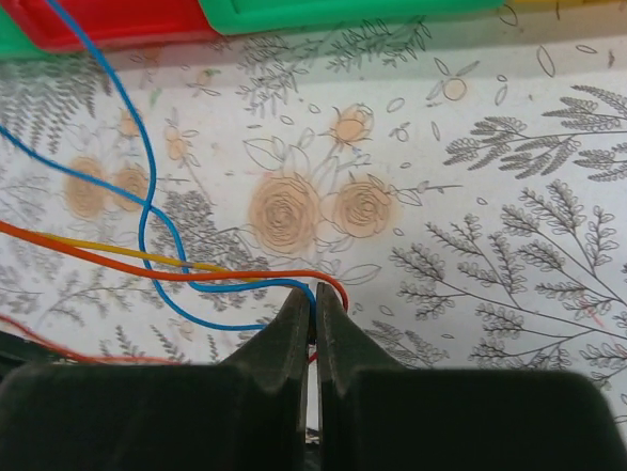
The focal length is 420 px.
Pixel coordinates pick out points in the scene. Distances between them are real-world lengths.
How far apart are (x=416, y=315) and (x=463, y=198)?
56 millimetres

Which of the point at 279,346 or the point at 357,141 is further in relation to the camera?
the point at 357,141

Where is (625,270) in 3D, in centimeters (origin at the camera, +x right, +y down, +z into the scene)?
(11.7, 1.3, 15.4)

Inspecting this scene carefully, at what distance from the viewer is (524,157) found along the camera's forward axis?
166 mm

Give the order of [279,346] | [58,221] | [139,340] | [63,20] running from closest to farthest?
[279,346] < [63,20] < [139,340] < [58,221]

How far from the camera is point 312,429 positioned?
0.213 metres

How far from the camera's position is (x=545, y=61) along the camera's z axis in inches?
6.36

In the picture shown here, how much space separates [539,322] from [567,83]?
3.69 inches

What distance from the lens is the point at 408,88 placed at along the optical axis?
0.603ft

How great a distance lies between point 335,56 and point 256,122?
2.01 inches

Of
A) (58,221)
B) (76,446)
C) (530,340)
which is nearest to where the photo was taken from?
(76,446)

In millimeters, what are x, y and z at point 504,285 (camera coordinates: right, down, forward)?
(79, 21, 172)

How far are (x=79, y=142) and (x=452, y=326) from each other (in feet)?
0.821

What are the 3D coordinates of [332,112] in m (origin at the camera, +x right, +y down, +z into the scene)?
(0.009, -0.058, 0.199)

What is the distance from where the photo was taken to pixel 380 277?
0.635 ft

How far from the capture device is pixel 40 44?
0.756 ft

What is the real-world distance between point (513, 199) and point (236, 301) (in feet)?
0.476

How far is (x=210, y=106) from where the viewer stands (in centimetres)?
22.7

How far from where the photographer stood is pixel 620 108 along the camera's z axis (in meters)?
0.153

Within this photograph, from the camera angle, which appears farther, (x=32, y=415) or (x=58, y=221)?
(x=58, y=221)

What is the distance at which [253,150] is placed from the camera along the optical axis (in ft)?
0.714

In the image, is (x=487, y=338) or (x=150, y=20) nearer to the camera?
(x=487, y=338)

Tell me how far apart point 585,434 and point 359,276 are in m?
0.167
